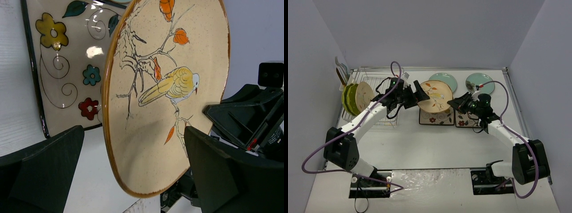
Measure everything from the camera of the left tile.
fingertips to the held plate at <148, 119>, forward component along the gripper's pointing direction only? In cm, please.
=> Around 0.7 centimeters to go.
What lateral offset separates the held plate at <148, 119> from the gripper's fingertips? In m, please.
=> Should be 0.013 meters right.
